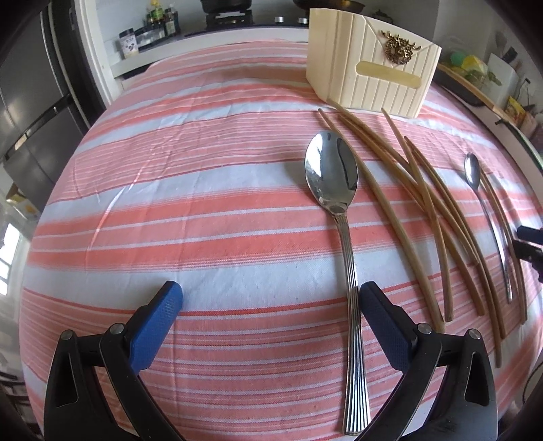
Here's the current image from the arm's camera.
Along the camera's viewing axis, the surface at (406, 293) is 10 centimeters out.
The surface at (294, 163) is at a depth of 16 centimeters.
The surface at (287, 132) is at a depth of 18 centimeters.
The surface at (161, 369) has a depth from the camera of 8 centimeters.
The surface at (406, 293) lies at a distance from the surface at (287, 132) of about 16 centimeters.
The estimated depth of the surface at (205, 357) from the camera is 9 centimeters.
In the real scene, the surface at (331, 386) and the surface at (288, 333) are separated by 4 centimeters, point to point.
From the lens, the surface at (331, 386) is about 8 centimeters away.
